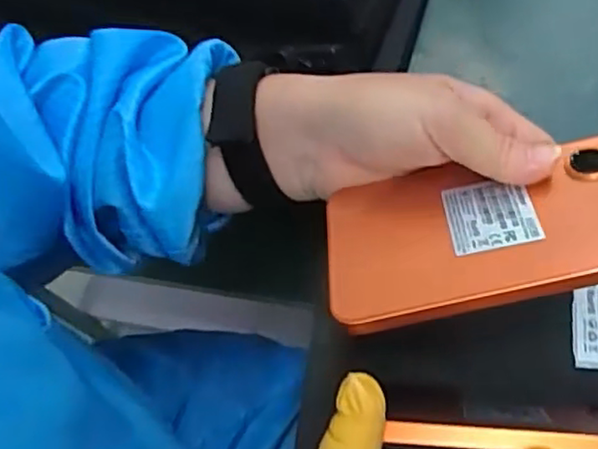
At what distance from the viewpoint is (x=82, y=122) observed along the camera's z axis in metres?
0.319

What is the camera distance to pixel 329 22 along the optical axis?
373mm

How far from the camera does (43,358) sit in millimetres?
270

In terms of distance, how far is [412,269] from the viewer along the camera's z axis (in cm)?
24.3

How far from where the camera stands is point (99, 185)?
31.8 centimetres

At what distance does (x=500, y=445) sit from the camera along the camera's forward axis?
228 mm

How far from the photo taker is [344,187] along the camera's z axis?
291 millimetres

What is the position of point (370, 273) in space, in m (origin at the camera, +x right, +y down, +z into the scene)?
(0.029, 0.018, 0.247)

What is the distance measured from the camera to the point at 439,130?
0.828ft

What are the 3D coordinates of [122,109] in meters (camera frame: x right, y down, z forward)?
(-0.073, -0.051, 0.306)

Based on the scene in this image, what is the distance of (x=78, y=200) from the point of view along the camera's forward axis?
0.325 m

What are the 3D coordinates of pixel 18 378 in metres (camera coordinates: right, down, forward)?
(-0.093, 0.053, 0.257)

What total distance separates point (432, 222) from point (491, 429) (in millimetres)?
82
